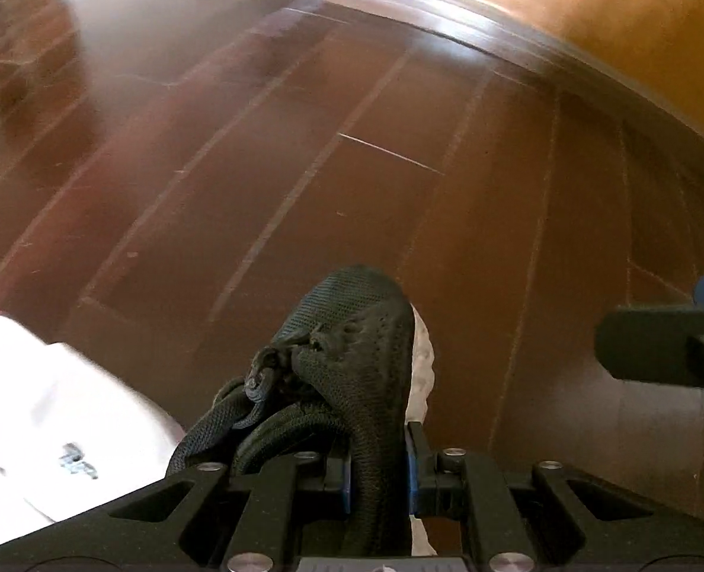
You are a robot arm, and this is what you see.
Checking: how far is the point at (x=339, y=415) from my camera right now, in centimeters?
The point at (x=339, y=415) sits about 10.9 cm away.
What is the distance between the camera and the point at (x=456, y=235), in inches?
About 14.2 in.
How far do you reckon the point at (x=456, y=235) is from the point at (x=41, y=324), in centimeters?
I'd say 34.1 cm.
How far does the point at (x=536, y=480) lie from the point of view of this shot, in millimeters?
It's about 82 mm away.
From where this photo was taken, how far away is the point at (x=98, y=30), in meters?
0.531 m or so.
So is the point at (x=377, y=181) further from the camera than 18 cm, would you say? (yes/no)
yes
